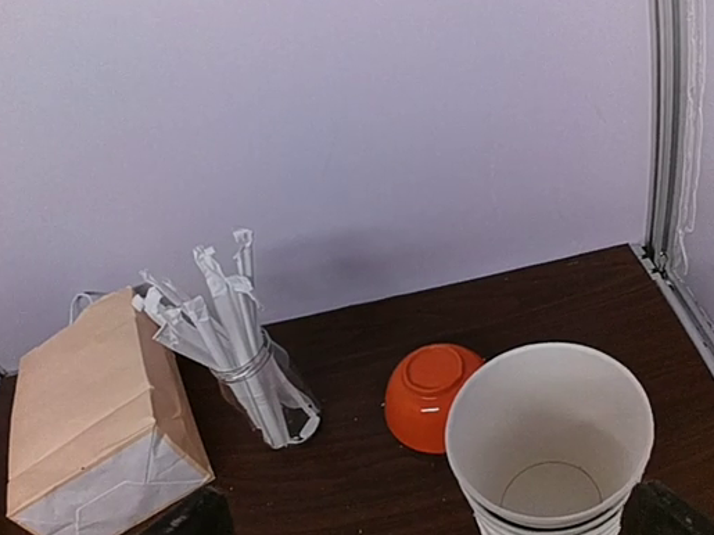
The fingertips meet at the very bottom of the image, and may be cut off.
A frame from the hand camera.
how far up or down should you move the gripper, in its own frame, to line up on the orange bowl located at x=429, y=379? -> 7 inches down.
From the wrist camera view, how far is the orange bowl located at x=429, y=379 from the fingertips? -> About 13 inches.
